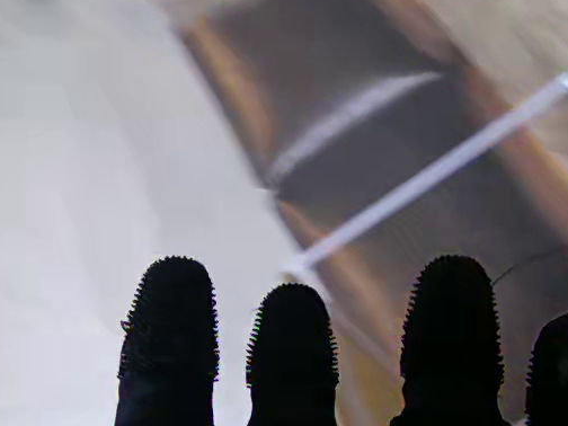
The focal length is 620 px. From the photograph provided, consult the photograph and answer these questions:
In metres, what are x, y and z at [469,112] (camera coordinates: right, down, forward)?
(0.165, -0.088, 0.559)

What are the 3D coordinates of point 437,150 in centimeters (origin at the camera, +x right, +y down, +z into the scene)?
(13.7, -5.4, 55.4)

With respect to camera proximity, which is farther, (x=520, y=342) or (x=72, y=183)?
(x=72, y=183)

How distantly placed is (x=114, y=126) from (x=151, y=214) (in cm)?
12.7

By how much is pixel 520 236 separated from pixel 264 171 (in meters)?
0.25

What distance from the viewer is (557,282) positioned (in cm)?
47.5

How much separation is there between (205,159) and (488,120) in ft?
0.91

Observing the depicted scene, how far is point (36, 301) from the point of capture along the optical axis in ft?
2.19

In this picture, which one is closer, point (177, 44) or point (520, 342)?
point (520, 342)

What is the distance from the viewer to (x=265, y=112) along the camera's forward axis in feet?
2.10

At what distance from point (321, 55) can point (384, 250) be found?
225mm

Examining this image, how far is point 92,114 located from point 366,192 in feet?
1.15

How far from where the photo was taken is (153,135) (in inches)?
27.02

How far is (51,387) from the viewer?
0.62 m

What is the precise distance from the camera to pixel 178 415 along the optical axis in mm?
103

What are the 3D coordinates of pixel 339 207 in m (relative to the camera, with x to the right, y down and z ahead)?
(0.051, -0.003, 0.567)

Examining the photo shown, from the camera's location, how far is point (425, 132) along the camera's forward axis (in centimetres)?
56.6

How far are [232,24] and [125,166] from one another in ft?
0.63

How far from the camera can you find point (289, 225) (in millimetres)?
581

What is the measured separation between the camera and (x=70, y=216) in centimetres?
69.1

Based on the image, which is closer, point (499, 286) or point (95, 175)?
point (499, 286)
